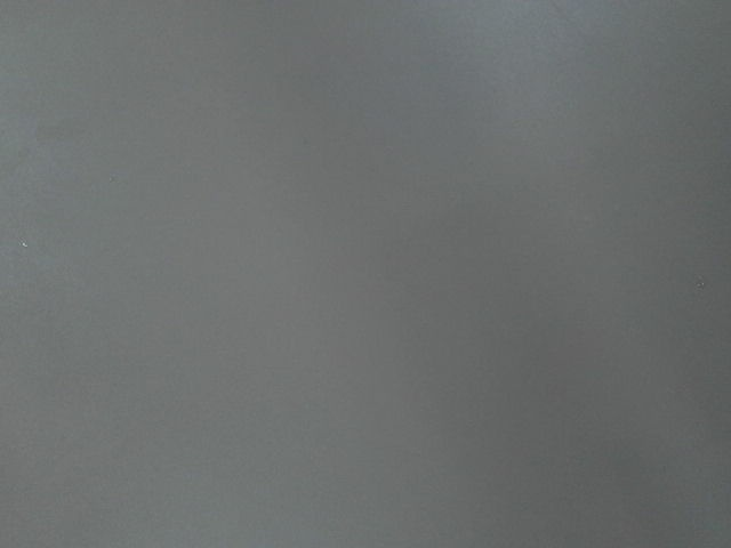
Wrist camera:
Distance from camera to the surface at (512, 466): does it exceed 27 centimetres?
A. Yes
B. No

A

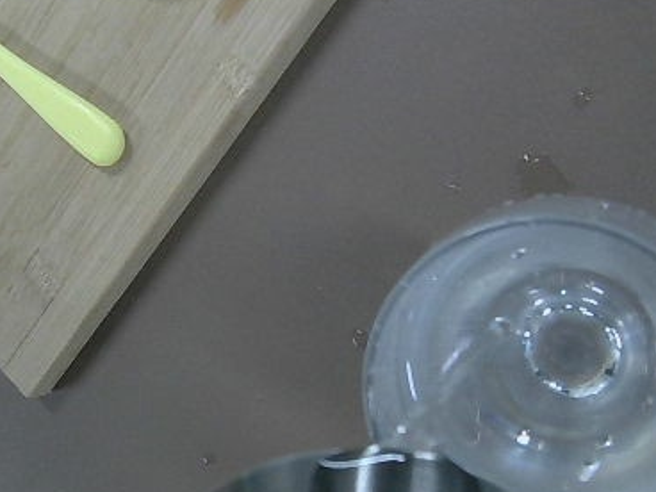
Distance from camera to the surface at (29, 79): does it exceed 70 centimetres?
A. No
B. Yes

A

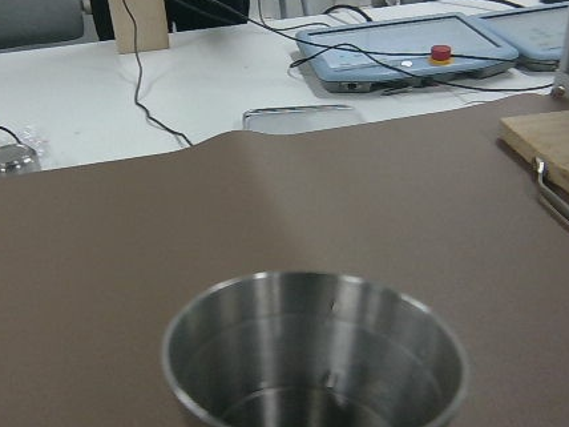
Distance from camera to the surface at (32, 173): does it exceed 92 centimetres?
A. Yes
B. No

B

